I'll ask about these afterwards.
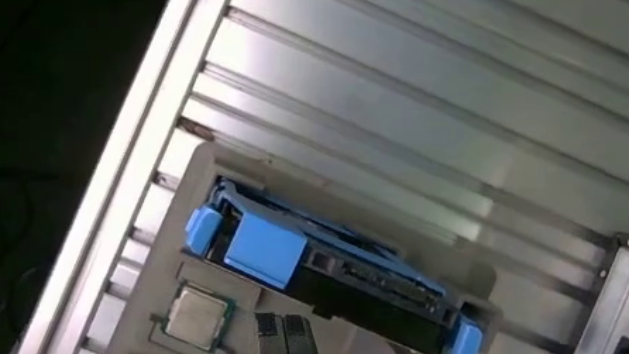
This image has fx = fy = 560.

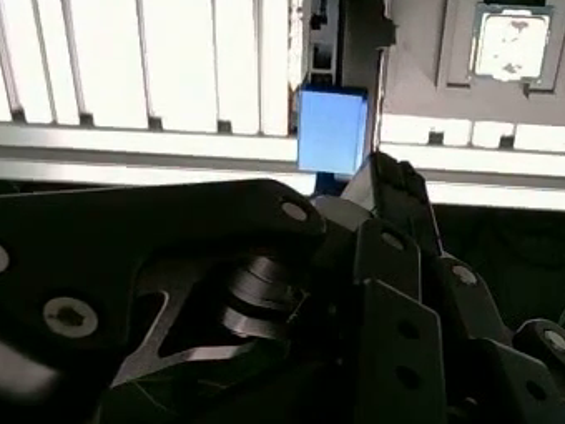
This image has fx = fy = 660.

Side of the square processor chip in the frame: right.
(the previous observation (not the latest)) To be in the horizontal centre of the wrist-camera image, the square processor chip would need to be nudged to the right.
